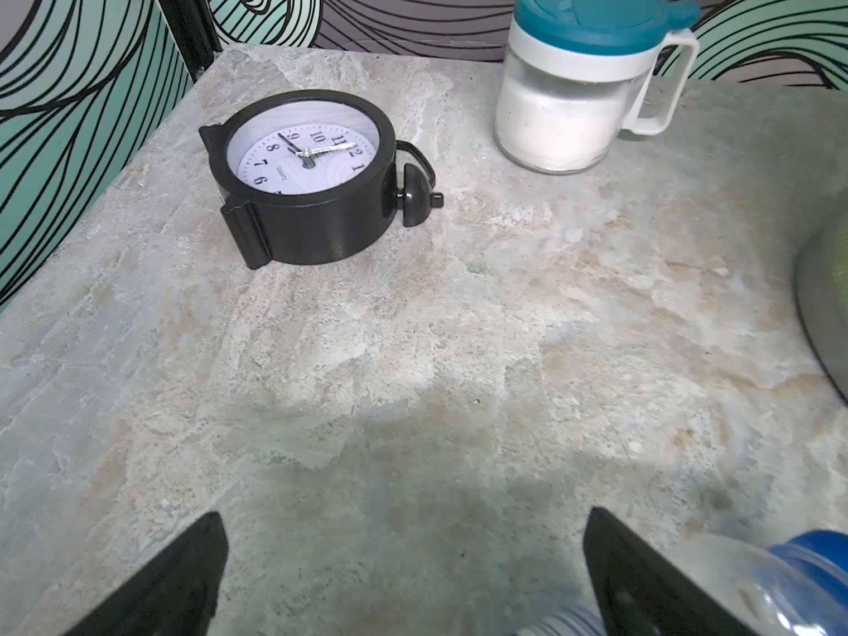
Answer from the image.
- If objects are stored in an array ordered by image column, with index 0 at the left, which gets the last index: the black alarm clock seen at (304, 151) or the white jar seen at (594, 28)?
- The white jar
- Leave the rightmost of the two items and take the other. Which one gets taken, the black alarm clock seen at (304, 151) or the white jar seen at (594, 28)?
- The black alarm clock
